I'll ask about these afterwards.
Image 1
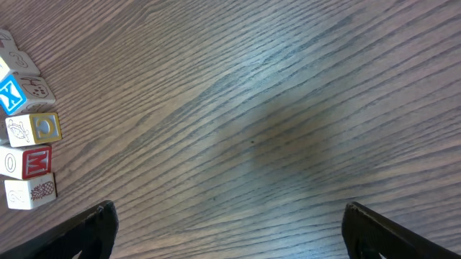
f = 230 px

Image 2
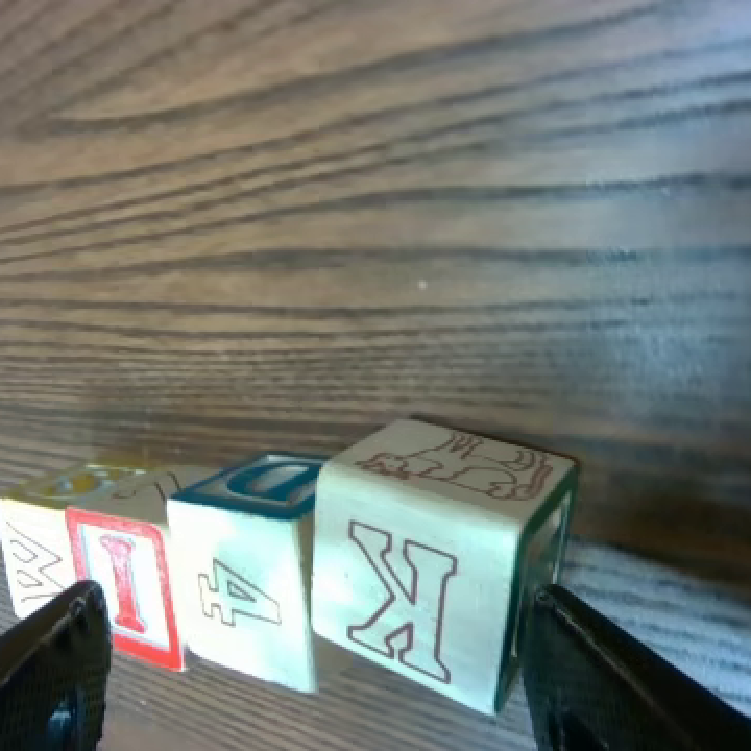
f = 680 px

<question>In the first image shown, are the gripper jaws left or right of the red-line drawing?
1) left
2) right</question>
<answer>2</answer>
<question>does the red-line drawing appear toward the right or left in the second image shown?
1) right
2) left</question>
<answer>1</answer>
